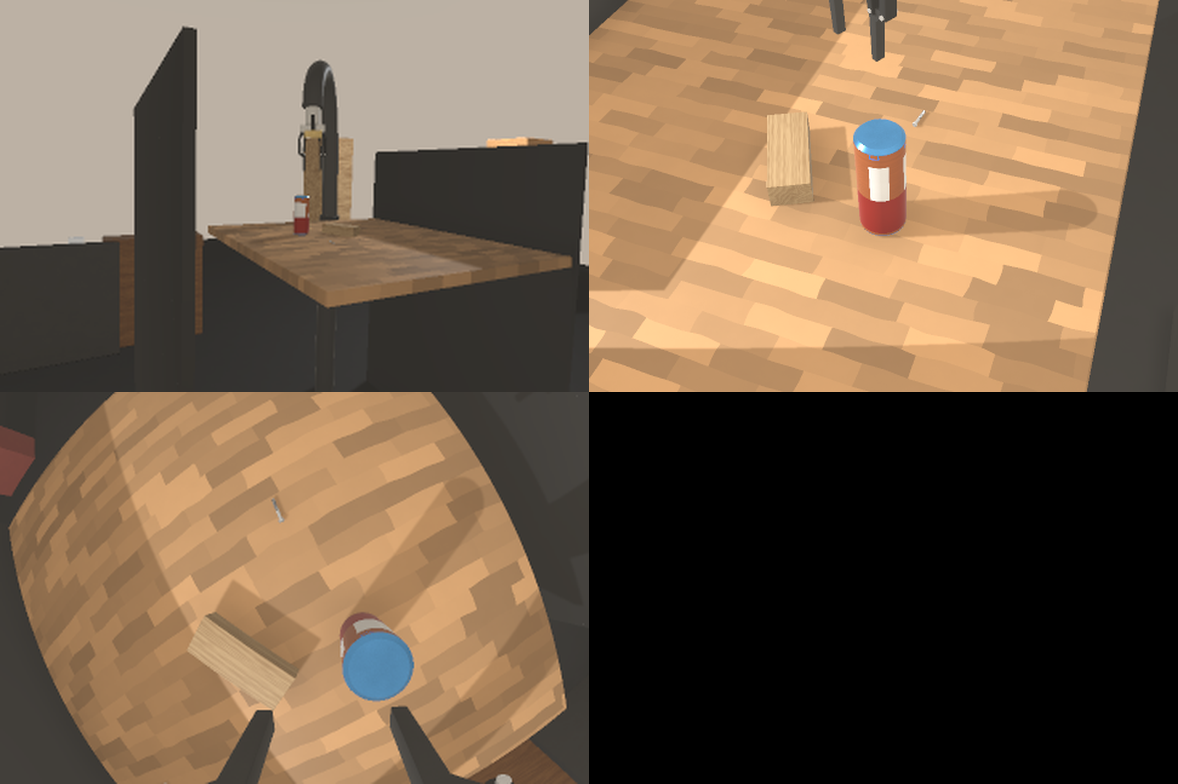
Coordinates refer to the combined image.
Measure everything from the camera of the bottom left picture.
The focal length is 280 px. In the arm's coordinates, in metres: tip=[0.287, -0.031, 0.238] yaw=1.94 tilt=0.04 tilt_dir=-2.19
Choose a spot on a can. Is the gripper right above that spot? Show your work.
Can: pixel (374, 657)
Where the gripper would land: (333, 628)
Offset right in the image ≈ 0.029 m
Offset up in the image ≈ 0.002 m
Image right, in the arm's axes = (cos(yaw), sin(yaw)) = (cos(1.94), sin(1.94)) = (-0.361, 0.933)
Image up, in the arm's axes = (-sin(yaw), cos(yaw)) = (-0.933, -0.361)
Move = offset right × image right + offset up × image up = 0.029 × (-0.361, 0.933) + 0.002 × (-0.933, -0.361) = (-0.012, 0.026) m
Target = tip + move = (0.287, -0.031) + (-0.012, 0.026) = (0.275, -0.005) m
Length of the move = √((-0.012)² + 0.026²) = 0.029 m
Lined up (within 0.02 m)? 0.029 ≥ 0.02, so no
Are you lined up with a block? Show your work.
Block: pixel (243, 661)
Where the gripper would land: (333, 628)
Offset right in the image ≈ -0.102 m
Offset up in the image ≈ -0.029 m
Image right, in the arm's axes = (cos(yaw), sin(yaw)) = (cos(1.94), sin(1.94)) = (-0.361, 0.933)
Image up, in the arm's axes = (-sin(yaw), cos(yaw)) = (-0.933, -0.361)
Move = offset right × image right + offset up × image up = -0.102 × (-0.361, 0.933) + (-0.029) × (-0.933, -0.361) = (0.064, -0.085) m
Target = tip + move = (0.287, -0.031) + (0.064, -0.085) = (0.351, -0.116) m
Length of the move = √(0.064² + (-0.085)²) = 0.106 m
Lined up (within 0.02 m)? 0.106 ≥ 0.02, so no
